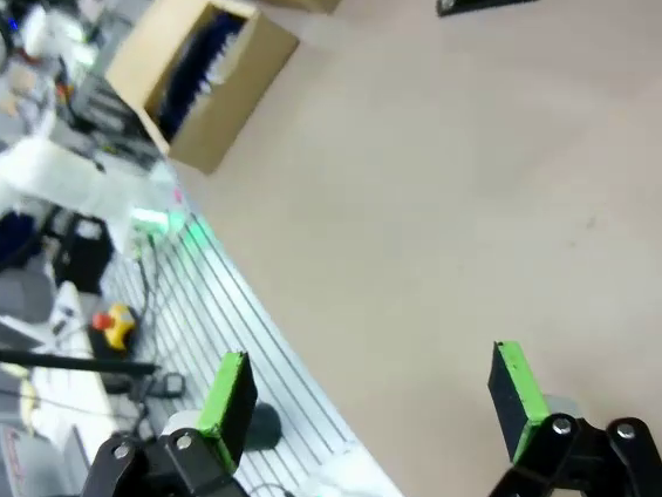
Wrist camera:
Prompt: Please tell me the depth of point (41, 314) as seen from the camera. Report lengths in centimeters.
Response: 343.9

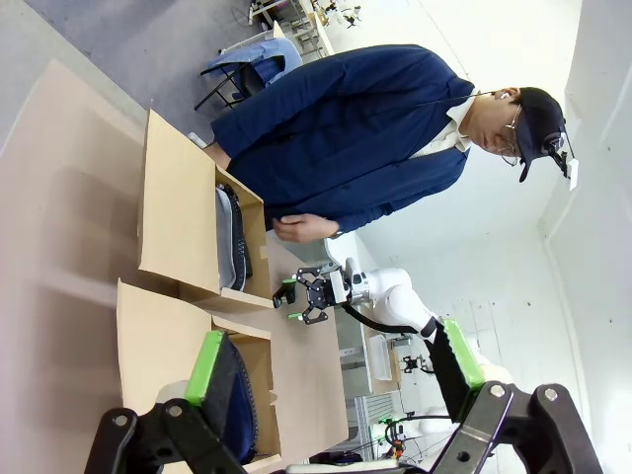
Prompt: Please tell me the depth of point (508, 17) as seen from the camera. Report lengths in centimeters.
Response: 241.1

